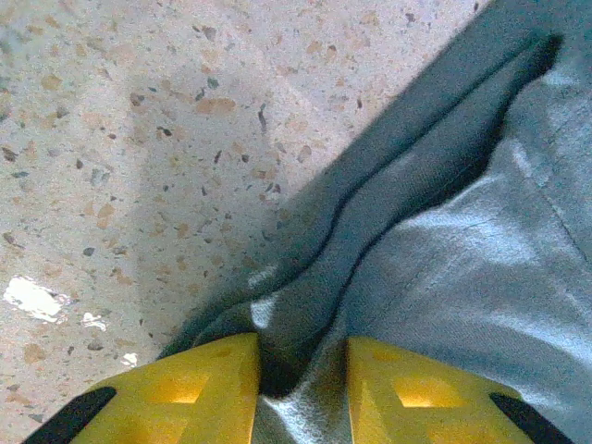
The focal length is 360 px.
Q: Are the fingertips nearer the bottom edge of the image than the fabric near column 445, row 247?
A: yes
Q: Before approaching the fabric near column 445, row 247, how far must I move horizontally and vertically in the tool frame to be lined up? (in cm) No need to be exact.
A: right by 4 cm / up by 2 cm
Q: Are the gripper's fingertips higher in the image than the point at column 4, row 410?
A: yes
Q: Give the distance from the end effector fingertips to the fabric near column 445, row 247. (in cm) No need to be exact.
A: about 5 cm
